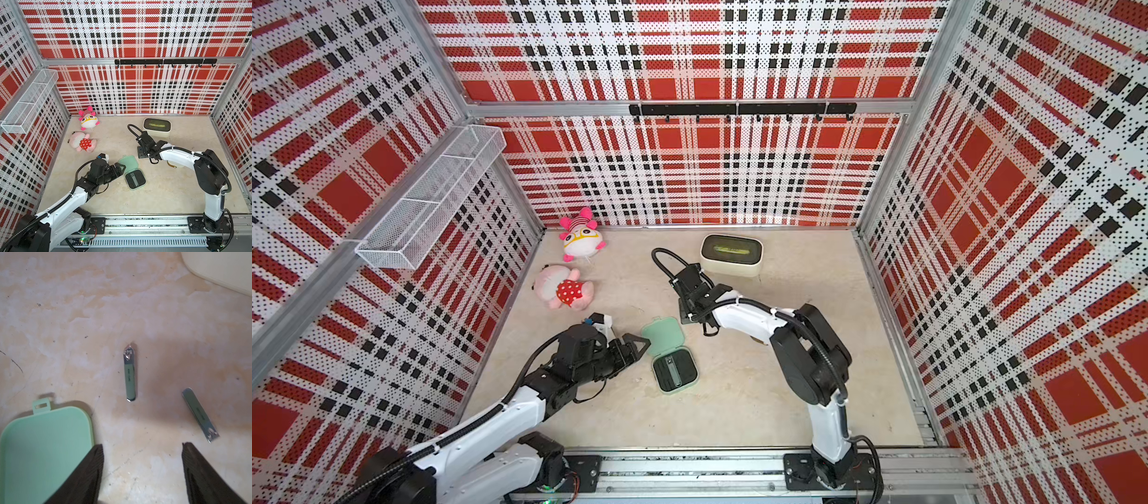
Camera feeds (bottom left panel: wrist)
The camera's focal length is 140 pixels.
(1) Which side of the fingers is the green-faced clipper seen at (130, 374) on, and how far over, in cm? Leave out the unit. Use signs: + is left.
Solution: 1.2
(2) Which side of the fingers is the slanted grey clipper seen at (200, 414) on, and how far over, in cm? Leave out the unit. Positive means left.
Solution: -6.7
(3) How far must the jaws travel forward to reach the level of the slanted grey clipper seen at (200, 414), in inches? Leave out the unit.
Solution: 2.5
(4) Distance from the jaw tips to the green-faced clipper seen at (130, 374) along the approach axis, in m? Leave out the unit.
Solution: 0.089
